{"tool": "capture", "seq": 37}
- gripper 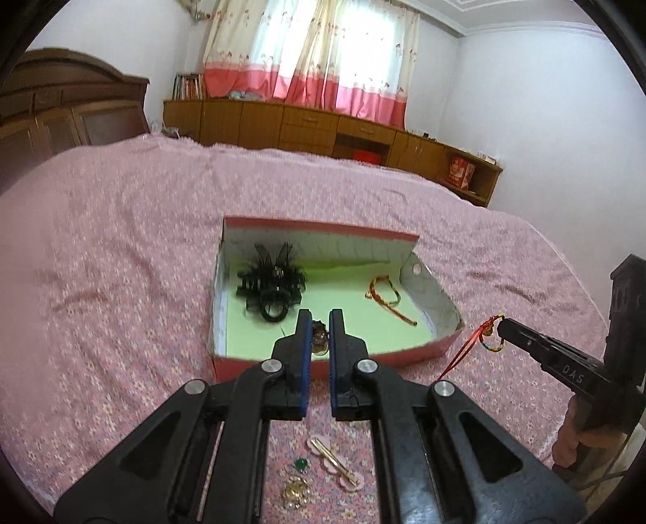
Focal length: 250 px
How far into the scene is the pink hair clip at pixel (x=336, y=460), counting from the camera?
roughly 151 millimeters

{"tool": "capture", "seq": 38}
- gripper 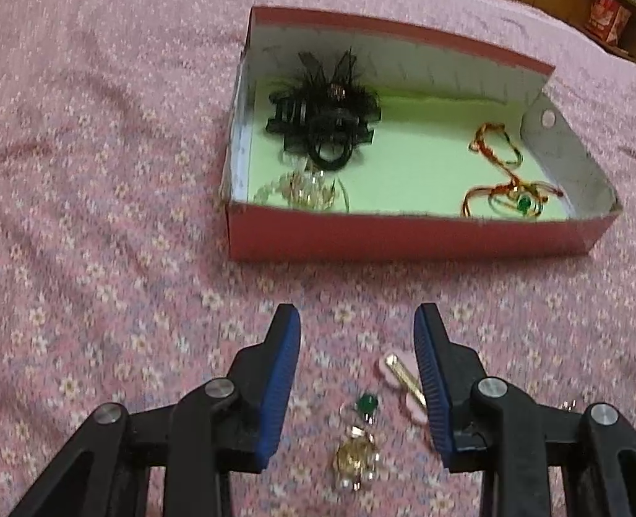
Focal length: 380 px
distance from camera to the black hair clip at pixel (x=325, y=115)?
roughly 230 millimeters

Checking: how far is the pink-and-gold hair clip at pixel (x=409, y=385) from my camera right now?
roughly 173 millimeters

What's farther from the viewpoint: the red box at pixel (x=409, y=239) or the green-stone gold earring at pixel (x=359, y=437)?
the red box

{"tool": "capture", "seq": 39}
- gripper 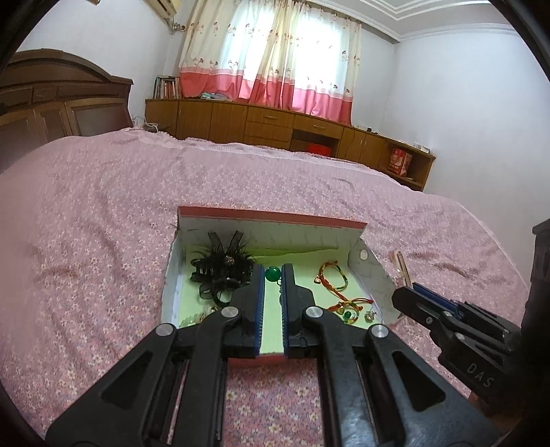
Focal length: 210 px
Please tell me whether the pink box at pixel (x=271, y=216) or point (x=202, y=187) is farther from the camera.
point (x=202, y=187)

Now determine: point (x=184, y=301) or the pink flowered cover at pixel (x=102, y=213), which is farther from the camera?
the pink flowered cover at pixel (x=102, y=213)

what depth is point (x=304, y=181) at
roughly 599 millimeters

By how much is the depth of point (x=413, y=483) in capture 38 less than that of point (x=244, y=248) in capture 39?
138 millimeters

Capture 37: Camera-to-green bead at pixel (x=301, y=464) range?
roughly 147 millimeters

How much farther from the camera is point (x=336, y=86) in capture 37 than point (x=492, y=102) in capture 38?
1745 millimeters

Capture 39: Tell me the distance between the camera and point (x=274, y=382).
roughly 160 millimeters

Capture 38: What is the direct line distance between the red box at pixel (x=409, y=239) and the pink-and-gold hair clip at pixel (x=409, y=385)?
roughly 76 millimeters

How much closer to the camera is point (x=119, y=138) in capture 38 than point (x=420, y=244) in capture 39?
182 millimeters

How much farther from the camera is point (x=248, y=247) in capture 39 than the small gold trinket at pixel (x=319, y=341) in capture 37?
171 millimeters

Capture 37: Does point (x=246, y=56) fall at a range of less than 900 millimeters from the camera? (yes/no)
no

